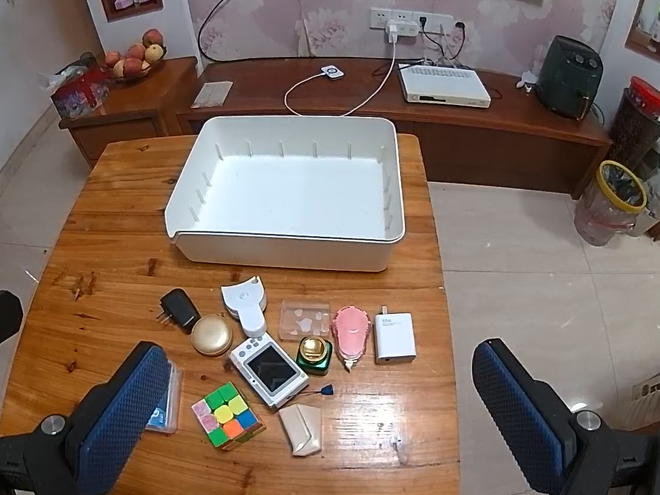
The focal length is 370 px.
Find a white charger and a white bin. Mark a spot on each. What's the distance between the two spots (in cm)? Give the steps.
White charger: pixel (393, 328), depth ≈ 41.0 cm
White bin: pixel (287, 192), depth ≈ 56.9 cm
Offset in the image plane ≈ 22.3 cm
Depth offset = 56.9 − 41.0 = 15.9 cm
Total distance = √(offset in the image plane² + depth offset²) = √(22.3² + 15.9²) = 27.4 cm
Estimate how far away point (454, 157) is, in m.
1.30
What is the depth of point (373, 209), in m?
0.55
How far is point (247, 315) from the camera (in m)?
0.42
